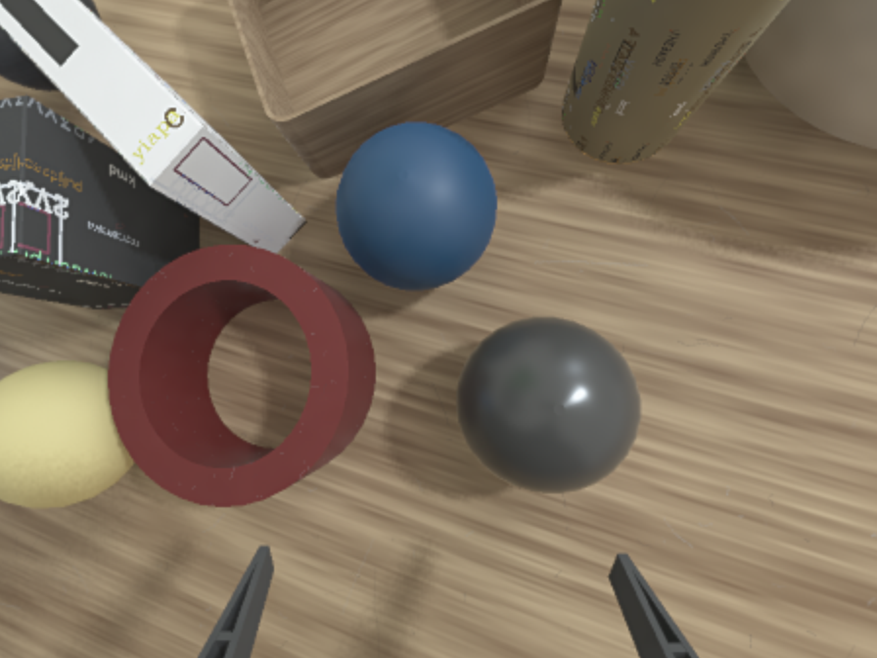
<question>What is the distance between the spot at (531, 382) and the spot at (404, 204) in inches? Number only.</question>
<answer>2.9</answer>
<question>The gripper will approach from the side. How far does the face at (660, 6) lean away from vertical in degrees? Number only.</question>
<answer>0</answer>
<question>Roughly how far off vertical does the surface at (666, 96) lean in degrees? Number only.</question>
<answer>0</answer>
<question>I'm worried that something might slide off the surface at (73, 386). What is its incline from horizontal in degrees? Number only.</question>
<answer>63</answer>
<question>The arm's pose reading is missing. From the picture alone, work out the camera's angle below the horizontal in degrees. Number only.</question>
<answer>83</answer>
